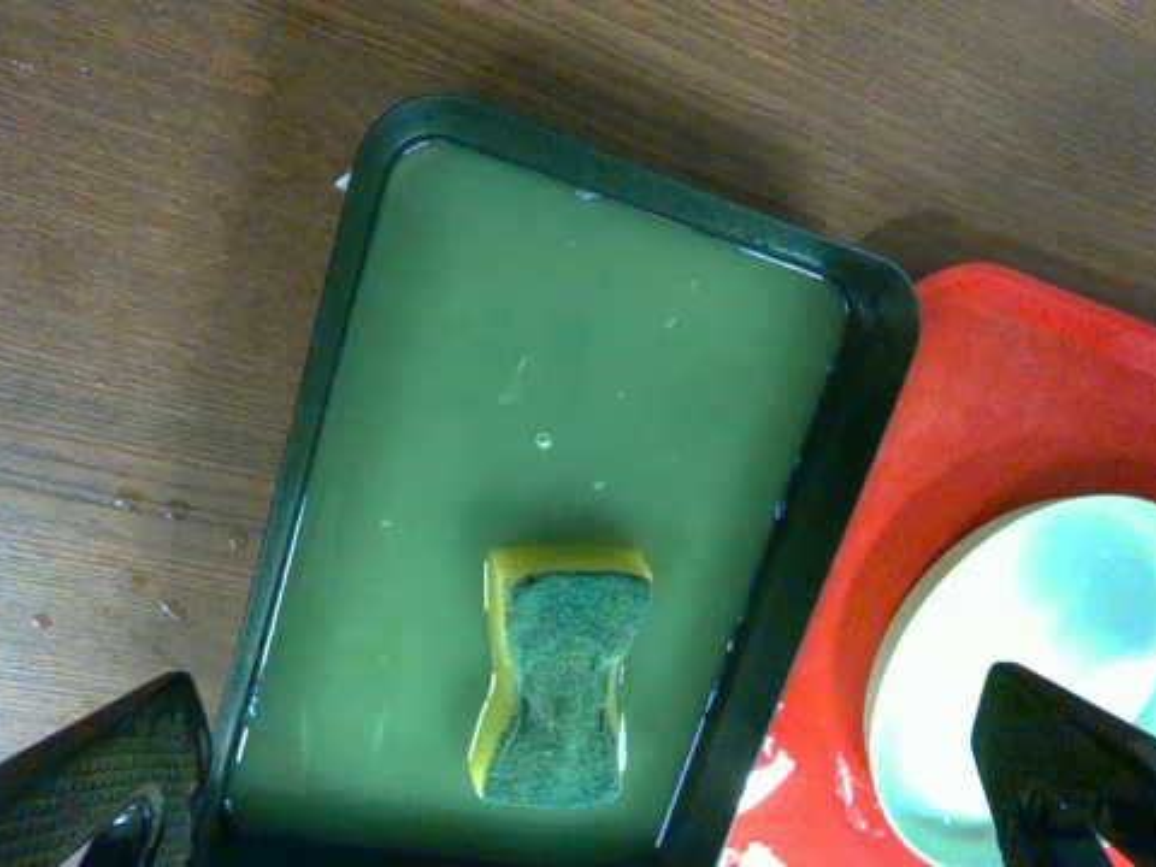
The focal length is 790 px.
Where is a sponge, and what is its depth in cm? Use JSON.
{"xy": [571, 593], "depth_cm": 26.7}
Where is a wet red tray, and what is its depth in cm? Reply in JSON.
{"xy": [1063, 400], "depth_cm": 33.2}
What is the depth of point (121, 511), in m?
0.26
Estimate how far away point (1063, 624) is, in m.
0.35
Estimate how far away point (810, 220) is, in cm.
29.2
